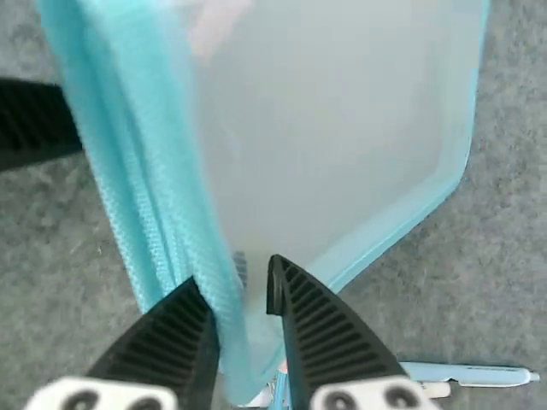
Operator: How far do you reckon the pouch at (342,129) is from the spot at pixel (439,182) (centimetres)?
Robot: About 8 centimetres
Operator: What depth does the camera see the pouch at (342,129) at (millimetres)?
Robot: About 202 millimetres
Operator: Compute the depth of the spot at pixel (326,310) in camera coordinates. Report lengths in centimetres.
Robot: About 10 centimetres
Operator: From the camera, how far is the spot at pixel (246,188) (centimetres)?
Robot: About 19 centimetres
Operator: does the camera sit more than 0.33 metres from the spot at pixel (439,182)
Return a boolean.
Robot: False
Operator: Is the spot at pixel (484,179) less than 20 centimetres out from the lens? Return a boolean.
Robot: False
